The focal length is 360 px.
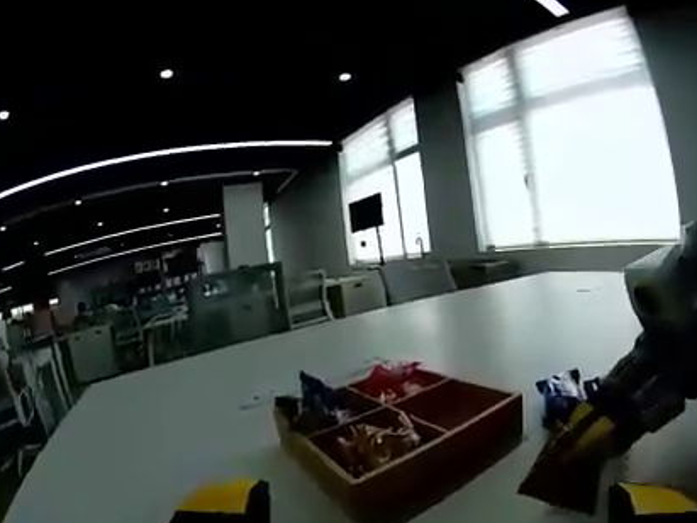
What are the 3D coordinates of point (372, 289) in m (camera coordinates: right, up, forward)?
(0.248, -0.291, 3.708)

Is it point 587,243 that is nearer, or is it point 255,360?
point 255,360

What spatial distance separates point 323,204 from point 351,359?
483.5 cm

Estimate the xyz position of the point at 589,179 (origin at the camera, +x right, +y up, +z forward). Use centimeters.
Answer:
(163.2, 65.8, 204.9)

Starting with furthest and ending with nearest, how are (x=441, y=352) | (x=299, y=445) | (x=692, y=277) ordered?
(x=441, y=352) → (x=299, y=445) → (x=692, y=277)

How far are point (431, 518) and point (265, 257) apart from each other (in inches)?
227.36

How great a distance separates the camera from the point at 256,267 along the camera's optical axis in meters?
1.50

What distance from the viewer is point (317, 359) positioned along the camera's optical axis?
775 mm

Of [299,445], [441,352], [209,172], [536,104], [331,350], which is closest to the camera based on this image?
[299,445]

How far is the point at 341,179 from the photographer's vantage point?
4.92 metres

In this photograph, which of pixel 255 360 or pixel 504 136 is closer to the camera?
pixel 255 360

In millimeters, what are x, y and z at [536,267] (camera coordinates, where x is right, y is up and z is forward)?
(1433, -12, 2467)

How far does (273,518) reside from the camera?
24.8cm

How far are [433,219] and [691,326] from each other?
3.40m

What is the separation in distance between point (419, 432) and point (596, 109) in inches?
103.01

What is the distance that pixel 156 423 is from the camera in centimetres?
51.3

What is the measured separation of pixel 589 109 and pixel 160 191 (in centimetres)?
590.6

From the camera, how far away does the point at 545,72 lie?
7.295 feet

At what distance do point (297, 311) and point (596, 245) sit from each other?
8.715 feet

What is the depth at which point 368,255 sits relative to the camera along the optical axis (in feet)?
14.47

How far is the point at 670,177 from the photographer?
150.6 cm

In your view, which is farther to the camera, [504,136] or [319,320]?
[319,320]

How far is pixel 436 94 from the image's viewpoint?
3.24 meters
